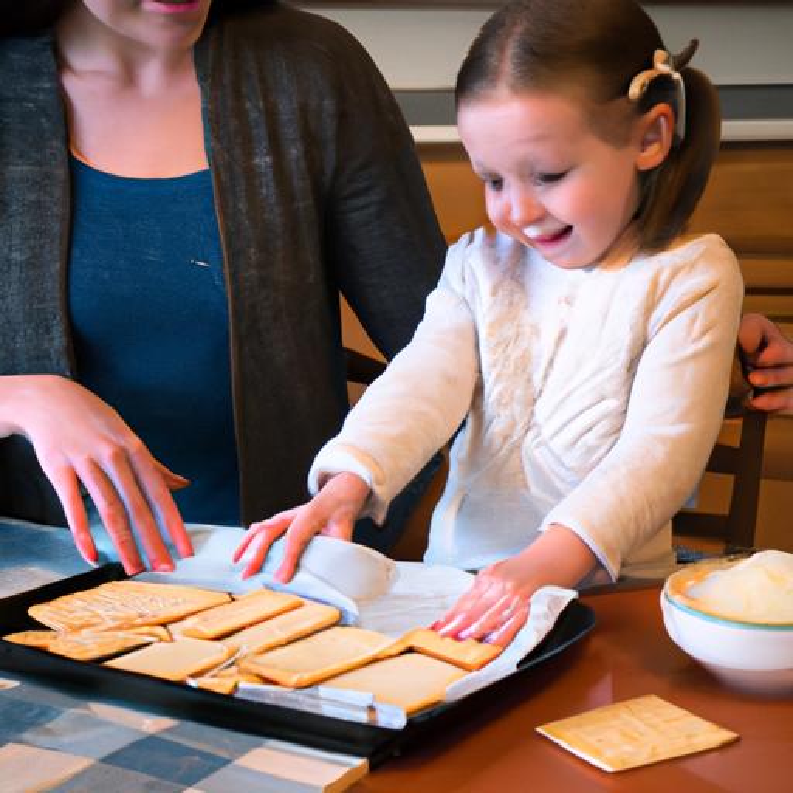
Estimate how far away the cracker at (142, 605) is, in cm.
120.3
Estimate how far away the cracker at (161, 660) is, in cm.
109.2
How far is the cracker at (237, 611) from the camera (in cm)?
117.1
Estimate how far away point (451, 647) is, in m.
1.100
